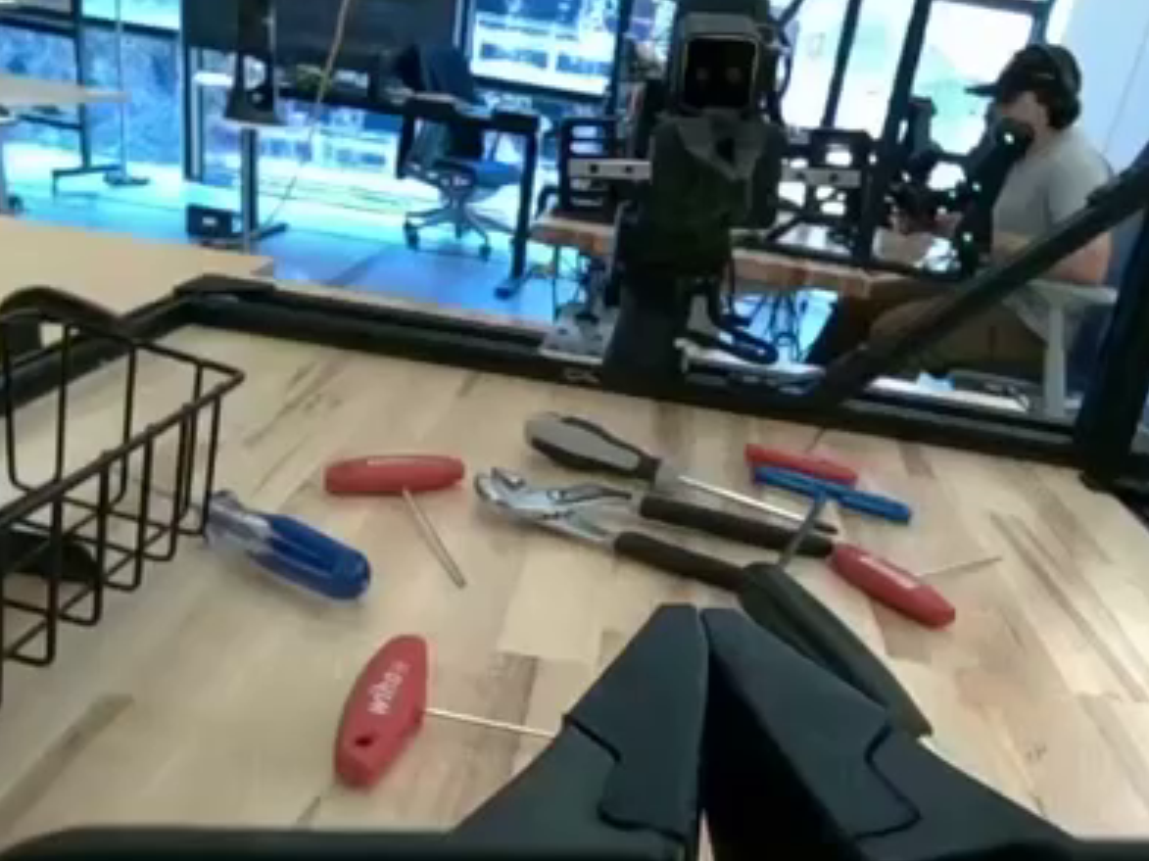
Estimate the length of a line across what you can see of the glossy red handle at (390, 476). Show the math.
True size ≈ 6.5 cm
Edges: (324, 476), (462, 476)
Size in pixels = 462 - 324 = 138 px
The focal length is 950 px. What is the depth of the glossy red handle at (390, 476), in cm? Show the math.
Distance = focal length · true size / size in pixels = 950 · 6.5 / 138 = 44.7 cm
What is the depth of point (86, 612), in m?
0.346
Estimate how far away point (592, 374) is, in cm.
64.5
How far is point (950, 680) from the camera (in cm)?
38.2
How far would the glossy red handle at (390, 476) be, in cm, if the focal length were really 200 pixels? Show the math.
Distance = focal length · true size / size in pixels = 200 · 6.5 / 138 = 9.4 cm
